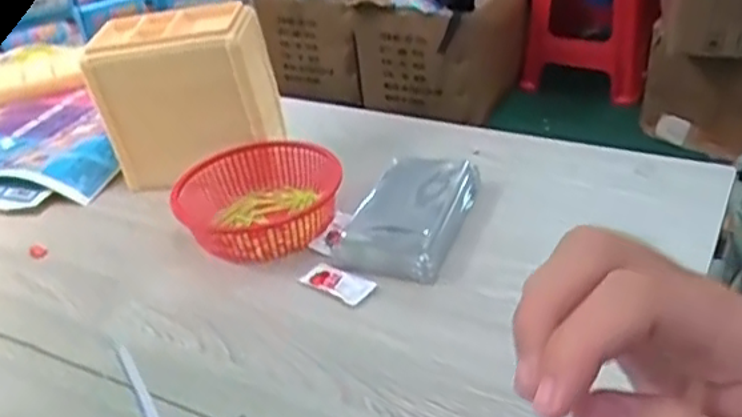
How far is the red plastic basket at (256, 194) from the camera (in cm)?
65.1
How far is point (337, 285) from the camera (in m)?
0.559
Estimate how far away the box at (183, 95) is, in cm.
70.6
